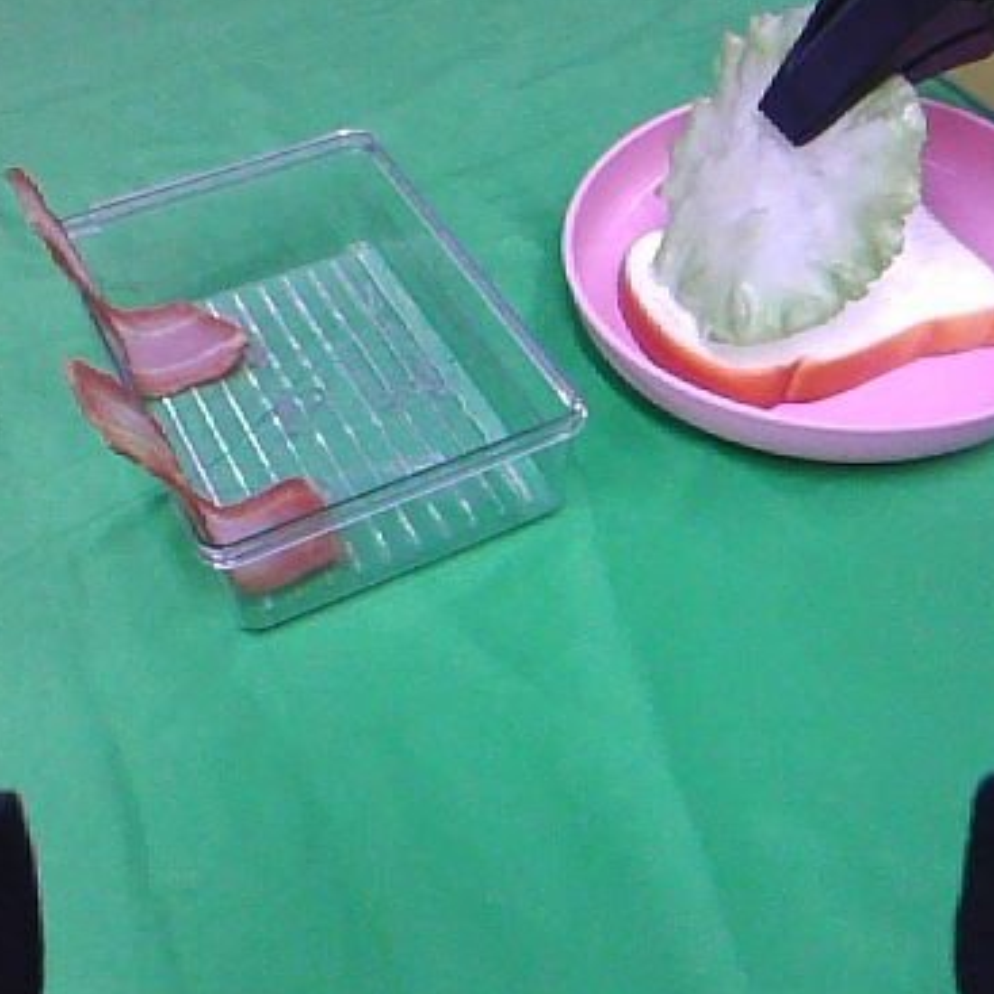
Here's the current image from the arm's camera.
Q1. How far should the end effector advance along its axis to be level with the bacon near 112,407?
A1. Approximately 28 cm

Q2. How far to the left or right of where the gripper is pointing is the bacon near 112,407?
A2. 11 cm left

